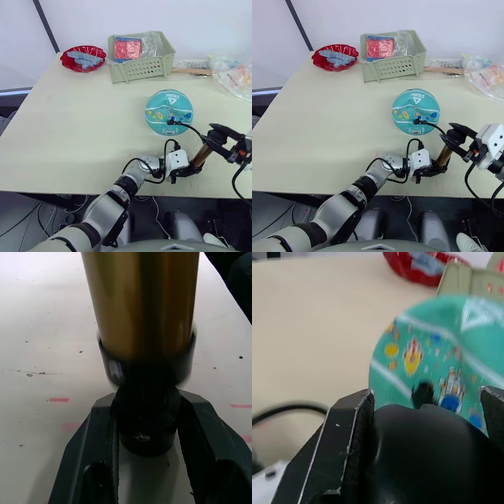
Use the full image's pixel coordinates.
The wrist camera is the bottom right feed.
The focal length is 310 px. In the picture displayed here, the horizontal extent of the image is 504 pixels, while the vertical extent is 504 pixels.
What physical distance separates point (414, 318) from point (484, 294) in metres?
0.291

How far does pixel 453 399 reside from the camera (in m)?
0.247

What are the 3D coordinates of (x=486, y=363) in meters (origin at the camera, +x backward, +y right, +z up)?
(-0.223, 0.081, 0.011)

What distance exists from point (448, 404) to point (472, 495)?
0.622 feet

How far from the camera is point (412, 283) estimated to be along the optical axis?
2.349 feet

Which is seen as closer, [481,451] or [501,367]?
[481,451]

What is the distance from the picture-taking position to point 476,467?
0.069 m

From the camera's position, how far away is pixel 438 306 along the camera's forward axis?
260mm

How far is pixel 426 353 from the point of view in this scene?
27.3cm

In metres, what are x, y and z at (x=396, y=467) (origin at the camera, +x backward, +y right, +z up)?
(-0.066, 0.004, -0.019)

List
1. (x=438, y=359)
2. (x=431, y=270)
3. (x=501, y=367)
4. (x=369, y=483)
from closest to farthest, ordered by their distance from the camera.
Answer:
(x=369, y=483) → (x=501, y=367) → (x=438, y=359) → (x=431, y=270)

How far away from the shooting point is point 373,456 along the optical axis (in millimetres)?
69

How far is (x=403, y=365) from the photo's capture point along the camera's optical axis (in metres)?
0.280

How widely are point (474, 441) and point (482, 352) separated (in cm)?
16.2

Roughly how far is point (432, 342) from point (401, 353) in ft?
0.102

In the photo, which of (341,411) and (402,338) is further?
(402,338)

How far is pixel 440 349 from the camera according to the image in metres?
0.264

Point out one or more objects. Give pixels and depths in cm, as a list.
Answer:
- ball (467,362): 23.5 cm
- black handle (420,484): 6.4 cm
